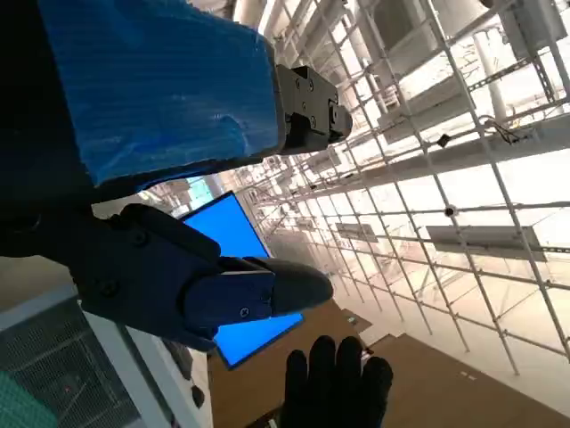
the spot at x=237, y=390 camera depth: 3.624 meters
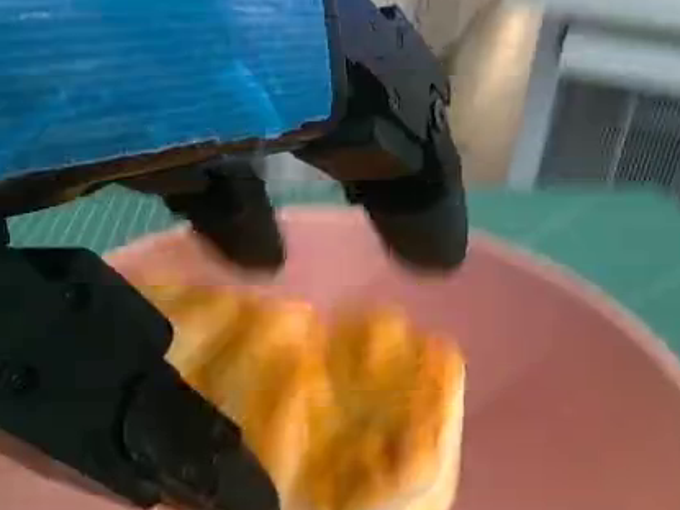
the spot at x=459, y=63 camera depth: 2.884 meters
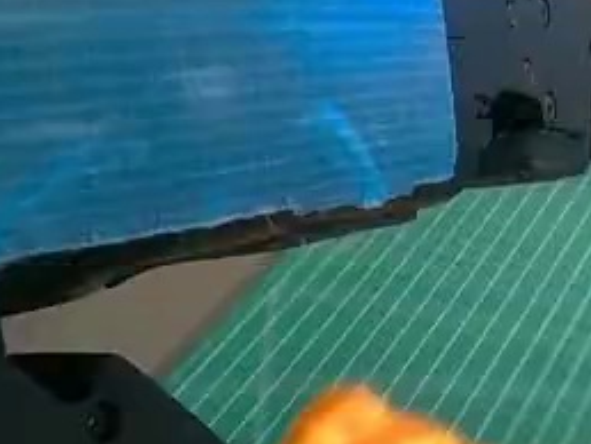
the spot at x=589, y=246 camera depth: 0.373 meters
